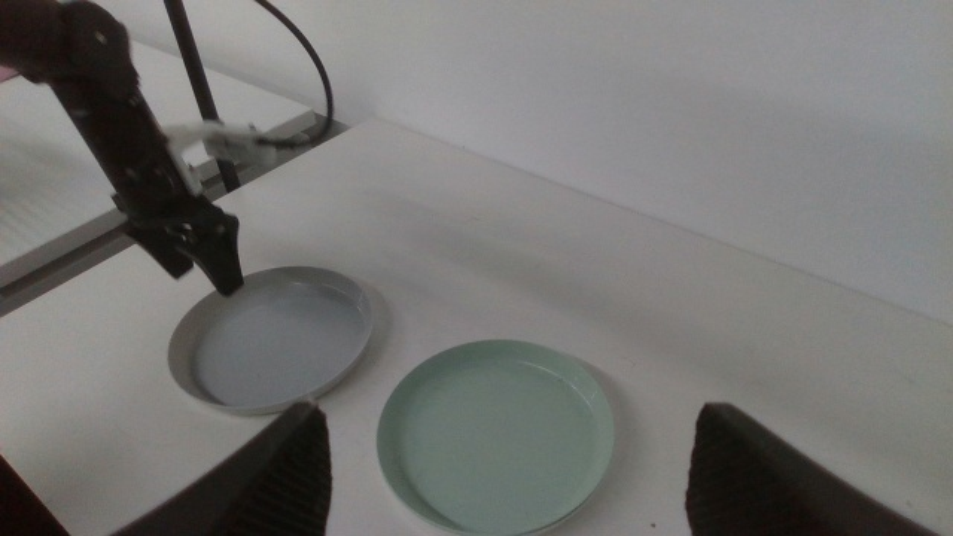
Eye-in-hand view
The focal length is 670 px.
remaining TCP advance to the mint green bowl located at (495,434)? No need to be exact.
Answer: 14 inches
